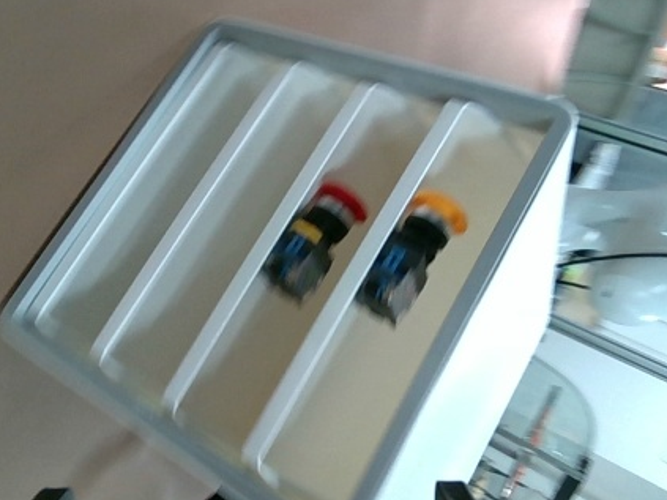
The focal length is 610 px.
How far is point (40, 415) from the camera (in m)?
0.503
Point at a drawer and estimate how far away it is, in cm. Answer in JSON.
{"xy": [232, 231], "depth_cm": 42.0}
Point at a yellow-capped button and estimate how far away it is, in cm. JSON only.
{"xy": [410, 253], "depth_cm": 35.2}
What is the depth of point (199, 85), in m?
0.469
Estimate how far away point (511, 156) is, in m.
0.388
